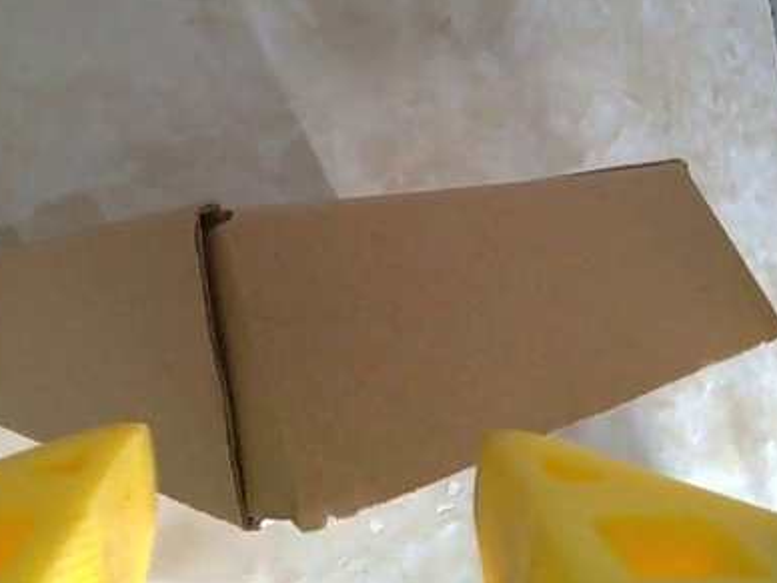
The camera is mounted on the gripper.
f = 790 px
Question: what's the forward distance to the brown box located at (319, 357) from the fingertips along the tool axis
Measure in cm. Return JSON.
Answer: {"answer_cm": 3.6}

